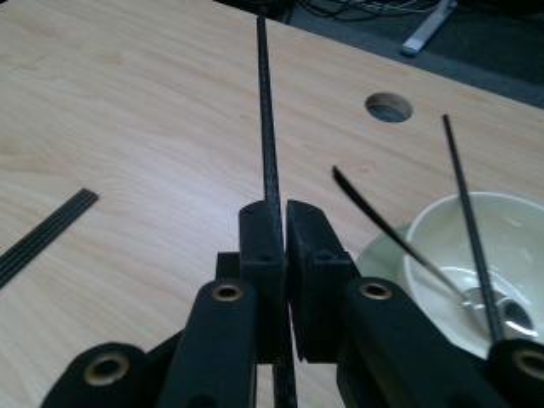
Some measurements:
<question>From the camera's point of view, is the surface at x=0, y=107 or the surface at x=366, y=284 farther away?</question>
<answer>the surface at x=0, y=107</answer>
<question>Say whether the surface at x=204, y=62 is located less than 0.2 metres from the camera that shot this.</question>
<answer>no</answer>
<question>camera to the surface at x=29, y=249 distance pls</question>
<answer>0.28 metres</answer>
<question>Report the depth value at the surface at x=354, y=26.</question>
<answer>1.70 metres</answer>
<question>How far does the surface at x=82, y=17 lie from the point of view of this shot?</question>
<answer>0.49 metres</answer>
